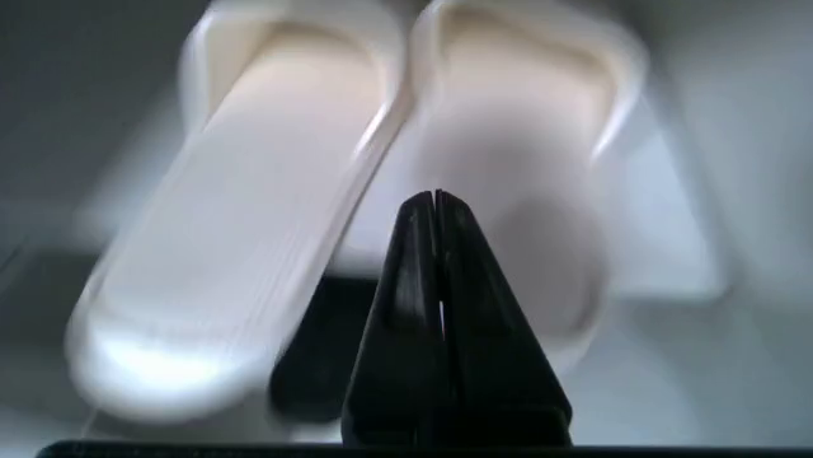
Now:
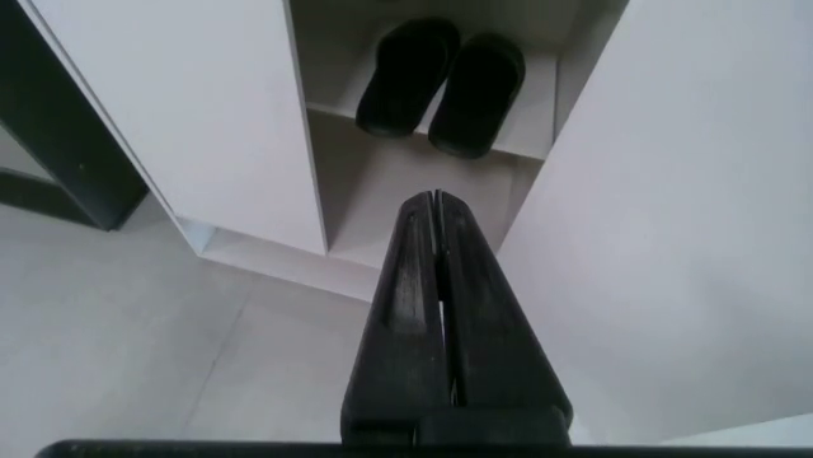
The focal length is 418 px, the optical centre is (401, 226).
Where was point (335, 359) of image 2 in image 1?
out of view
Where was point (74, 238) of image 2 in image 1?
out of view
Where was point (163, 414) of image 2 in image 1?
out of view
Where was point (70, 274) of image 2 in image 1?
out of view
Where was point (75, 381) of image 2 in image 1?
out of view
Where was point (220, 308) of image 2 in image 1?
out of view
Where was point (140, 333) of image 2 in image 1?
out of view
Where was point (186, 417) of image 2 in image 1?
out of view
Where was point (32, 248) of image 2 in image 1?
out of view
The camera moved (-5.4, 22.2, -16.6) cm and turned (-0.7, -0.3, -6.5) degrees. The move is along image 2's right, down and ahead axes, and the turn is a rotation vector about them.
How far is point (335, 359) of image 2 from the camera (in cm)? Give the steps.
Match in image 1: out of view, so can't triangulate
Estimated depth ~ 75.0 cm
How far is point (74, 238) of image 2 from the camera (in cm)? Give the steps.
Match in image 1: out of view, so can't triangulate
Estimated depth ~ 87.3 cm
